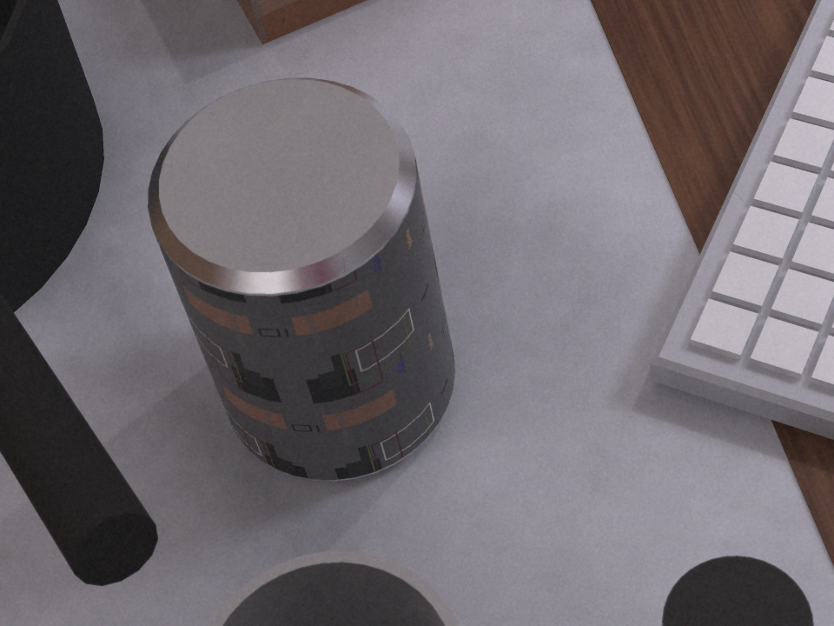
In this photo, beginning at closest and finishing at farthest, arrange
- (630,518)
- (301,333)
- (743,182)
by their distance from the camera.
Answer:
1. (301,333)
2. (630,518)
3. (743,182)

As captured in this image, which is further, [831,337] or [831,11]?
[831,11]

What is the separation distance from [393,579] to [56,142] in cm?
23.1

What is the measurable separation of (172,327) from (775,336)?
19.6cm

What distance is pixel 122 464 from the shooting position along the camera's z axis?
0.583 metres

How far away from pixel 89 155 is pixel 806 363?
253 mm

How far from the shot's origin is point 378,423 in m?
0.545

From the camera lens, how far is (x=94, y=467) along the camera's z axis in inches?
17.39

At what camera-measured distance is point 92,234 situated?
636mm

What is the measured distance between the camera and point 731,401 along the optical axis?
56.2 cm

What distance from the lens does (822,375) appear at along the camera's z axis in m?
0.550

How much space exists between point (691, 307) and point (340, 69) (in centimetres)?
16.9

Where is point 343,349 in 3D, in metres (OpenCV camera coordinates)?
(-0.020, 0.010, 0.508)

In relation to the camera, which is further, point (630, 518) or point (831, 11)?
point (831, 11)

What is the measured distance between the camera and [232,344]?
510 millimetres

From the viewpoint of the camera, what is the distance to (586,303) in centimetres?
59.6

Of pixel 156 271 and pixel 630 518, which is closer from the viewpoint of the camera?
pixel 630 518

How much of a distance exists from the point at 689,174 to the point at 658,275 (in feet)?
0.137

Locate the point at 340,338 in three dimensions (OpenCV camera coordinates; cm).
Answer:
(-2.1, 0.7, 50.4)

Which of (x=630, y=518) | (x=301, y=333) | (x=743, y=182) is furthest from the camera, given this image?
(x=743, y=182)

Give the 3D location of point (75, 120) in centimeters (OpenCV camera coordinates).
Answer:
(-11.4, -6.4, 61.9)

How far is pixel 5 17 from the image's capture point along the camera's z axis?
686 millimetres

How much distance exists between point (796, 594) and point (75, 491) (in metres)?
0.170
